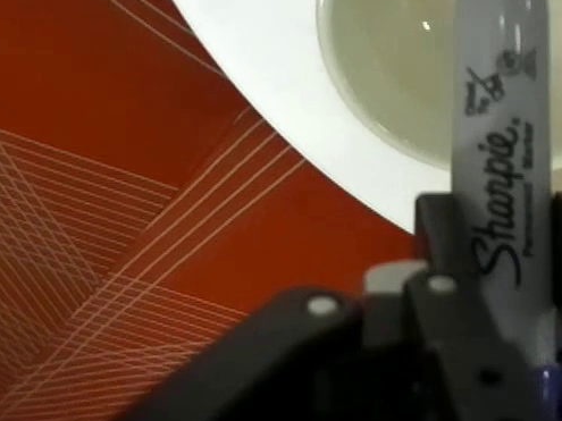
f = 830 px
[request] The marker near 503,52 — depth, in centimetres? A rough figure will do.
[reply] about 16 centimeters
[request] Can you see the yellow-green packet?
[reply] no
